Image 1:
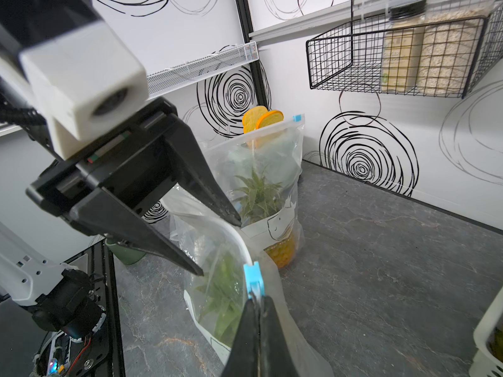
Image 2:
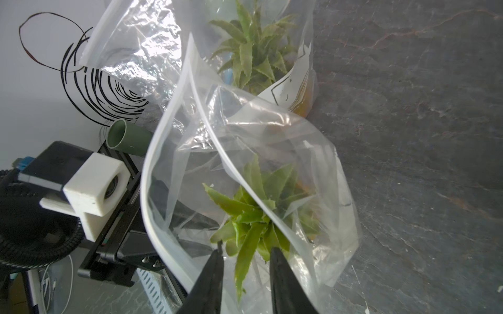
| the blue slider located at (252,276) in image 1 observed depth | 10 centimeters |
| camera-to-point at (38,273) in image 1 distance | 38 centimeters |
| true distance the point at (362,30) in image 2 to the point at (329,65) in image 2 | 8 centimeters |
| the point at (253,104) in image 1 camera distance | 89 centimeters |
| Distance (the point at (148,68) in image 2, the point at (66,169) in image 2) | 11 centimeters |
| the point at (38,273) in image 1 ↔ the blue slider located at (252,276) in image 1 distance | 48 centimeters |
